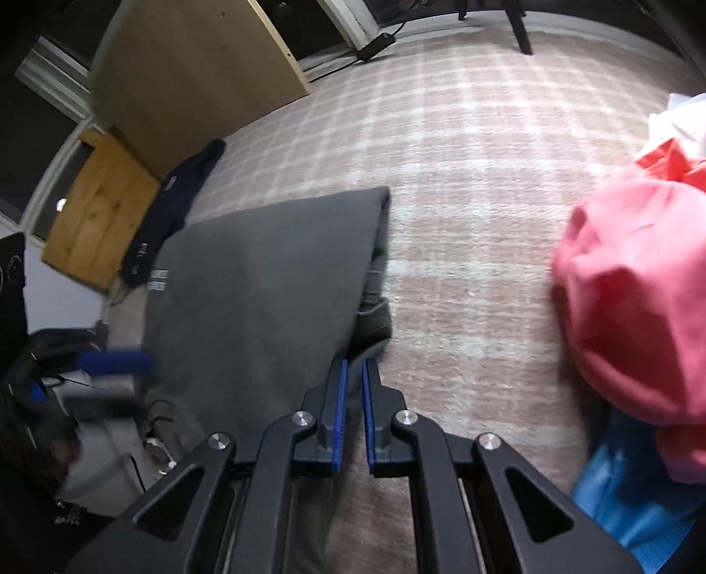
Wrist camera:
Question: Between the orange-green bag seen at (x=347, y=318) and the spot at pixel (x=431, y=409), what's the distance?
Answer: Orange-green bag not found.

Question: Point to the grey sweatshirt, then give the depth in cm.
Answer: (x=264, y=283), 14.9 centimetres

